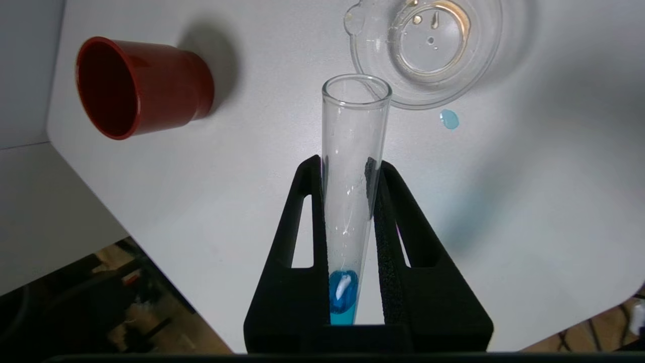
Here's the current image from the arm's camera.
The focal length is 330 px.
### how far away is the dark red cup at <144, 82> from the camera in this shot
25.2 cm

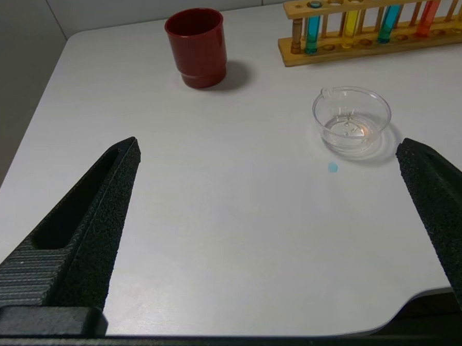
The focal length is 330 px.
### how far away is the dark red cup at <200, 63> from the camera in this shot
46.7 cm

